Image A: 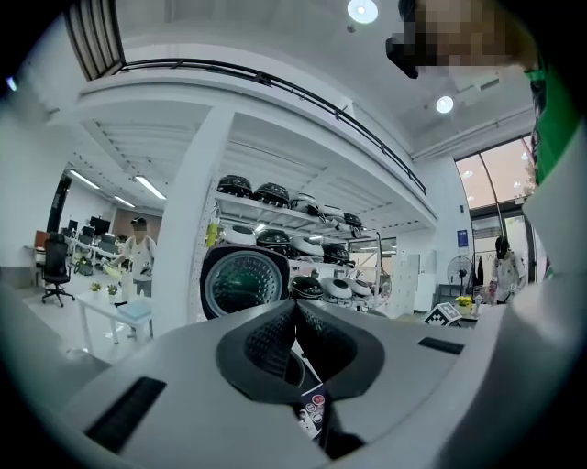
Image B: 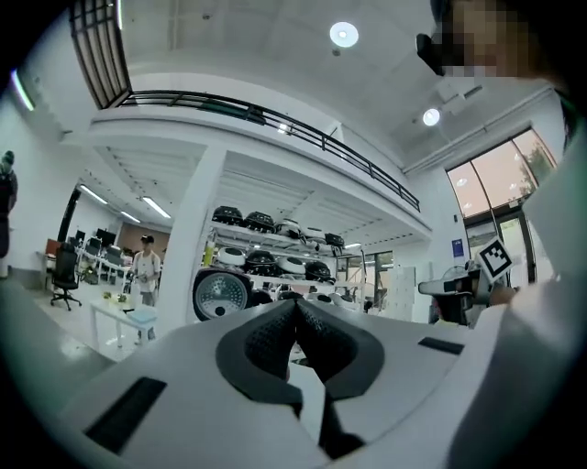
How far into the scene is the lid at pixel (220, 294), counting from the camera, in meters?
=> 0.57
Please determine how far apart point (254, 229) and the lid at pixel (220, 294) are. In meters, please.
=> 0.80
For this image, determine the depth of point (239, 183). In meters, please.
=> 2.28
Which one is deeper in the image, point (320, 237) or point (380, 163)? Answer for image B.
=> point (380, 163)
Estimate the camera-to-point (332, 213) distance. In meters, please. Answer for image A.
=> 1.39
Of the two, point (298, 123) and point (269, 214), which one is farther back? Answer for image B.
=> point (269, 214)
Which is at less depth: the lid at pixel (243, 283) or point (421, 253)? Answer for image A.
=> lid at pixel (243, 283)
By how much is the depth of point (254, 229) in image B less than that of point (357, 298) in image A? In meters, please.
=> 0.20
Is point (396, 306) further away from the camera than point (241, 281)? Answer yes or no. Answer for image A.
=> yes
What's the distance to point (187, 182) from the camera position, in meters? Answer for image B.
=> 2.22
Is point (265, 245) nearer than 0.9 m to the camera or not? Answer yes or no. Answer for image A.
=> no
